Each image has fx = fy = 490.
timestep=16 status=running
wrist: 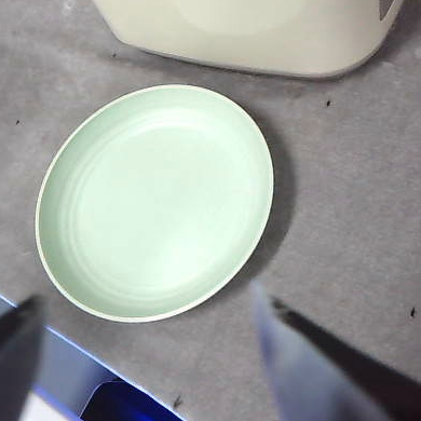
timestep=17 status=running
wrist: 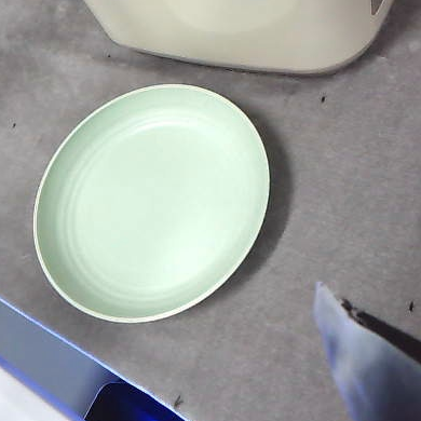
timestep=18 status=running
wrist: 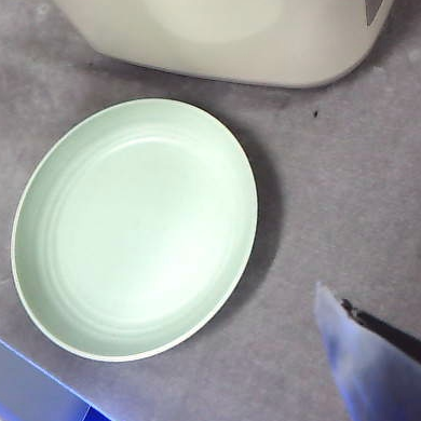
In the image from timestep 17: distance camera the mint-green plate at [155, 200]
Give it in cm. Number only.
39
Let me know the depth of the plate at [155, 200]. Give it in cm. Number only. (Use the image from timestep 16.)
39
